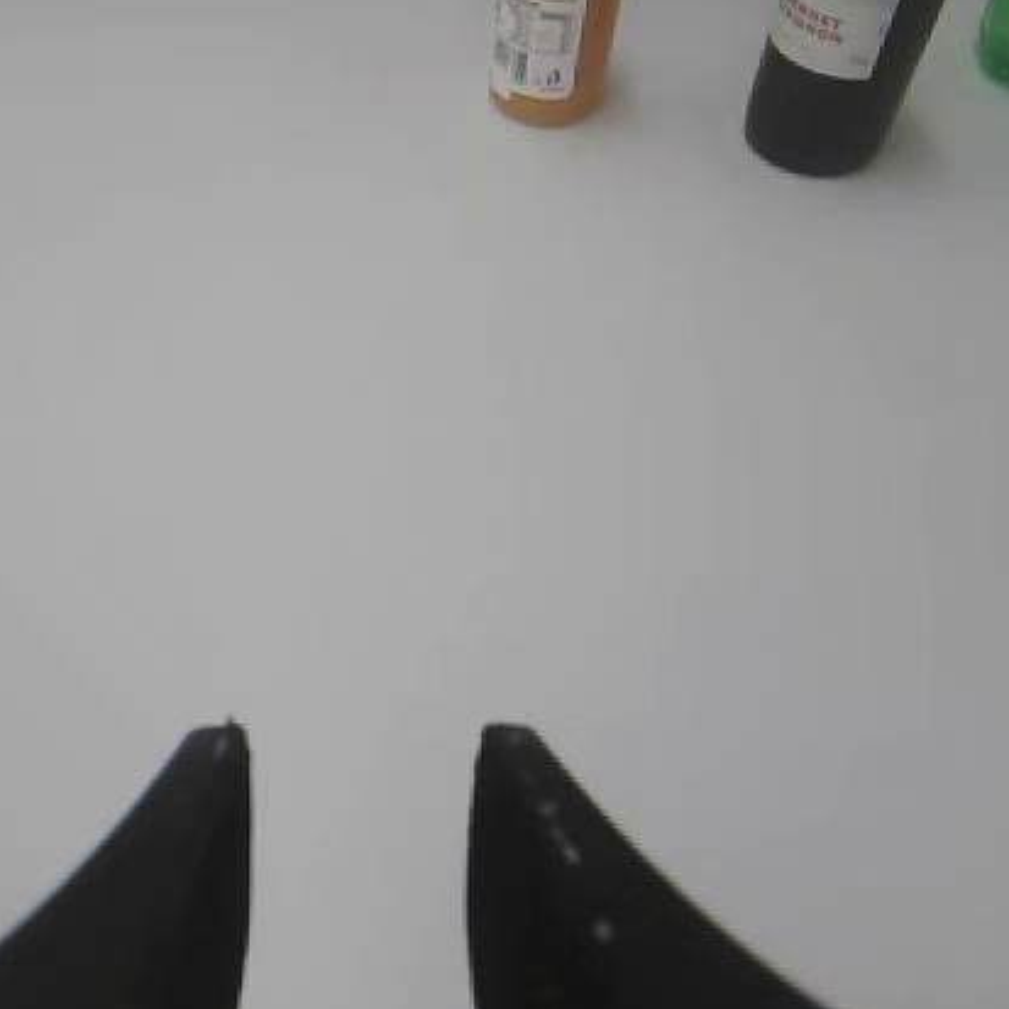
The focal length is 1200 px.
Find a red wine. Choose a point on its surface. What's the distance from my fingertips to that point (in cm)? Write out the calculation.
Where the fingertips would meet: at (359, 825), depth ≈ 12.0 cm
Red wine: at (858, 8), depth ≈ 45.0 cm
Ahead = object depth - fingertip depth = 45.0 - 12.0 = 33.0 cm
Right of the fingertips ≈ 19.1 cm
Down from the fingertips ≈ -21.6 cm
Total distance = √(ahead² + right² + down²) = √(33.0² + 19.1² + (-21.6)²) = 43.8 cm
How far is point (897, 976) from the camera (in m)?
0.312
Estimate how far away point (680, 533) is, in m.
0.399
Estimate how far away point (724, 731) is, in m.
0.354
